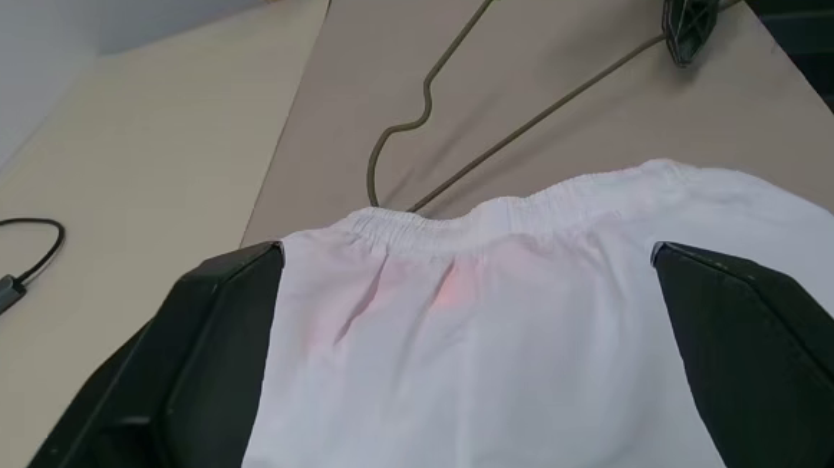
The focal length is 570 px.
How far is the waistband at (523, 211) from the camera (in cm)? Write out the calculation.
Actual size ≈ 17.9 cm
Edge pixels: (365, 238), (687, 184)
Size in pixels = √((687 - 365)² + (238 - 184)²) = 326 px
Depth = focal length · actual size / size in pixels = 570 · 17.9 / 326 = 31.3 cm
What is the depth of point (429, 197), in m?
0.377
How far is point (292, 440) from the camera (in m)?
0.273
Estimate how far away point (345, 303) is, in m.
0.321
